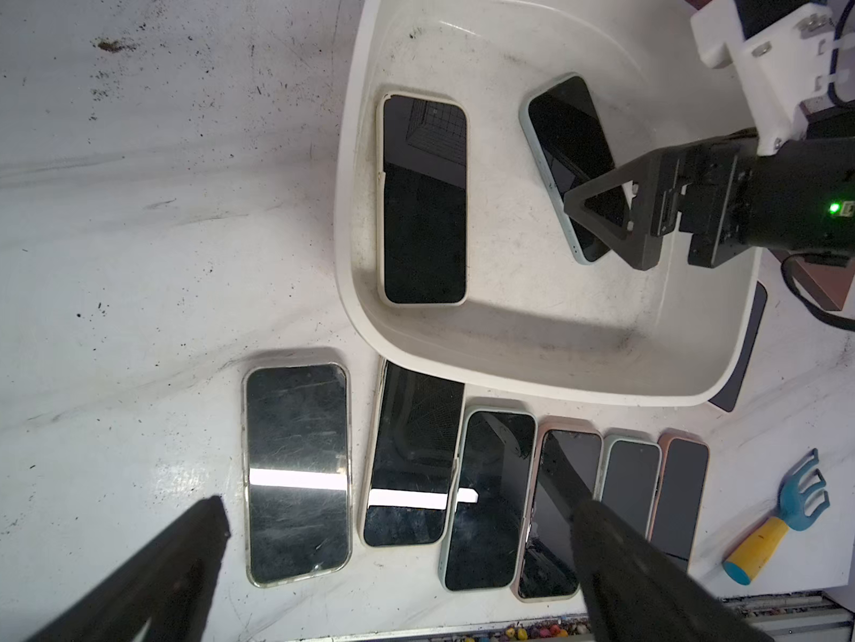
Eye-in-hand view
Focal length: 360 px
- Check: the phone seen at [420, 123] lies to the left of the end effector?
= Nope.
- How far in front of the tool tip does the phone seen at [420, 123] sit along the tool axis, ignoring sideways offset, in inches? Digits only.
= 9.9
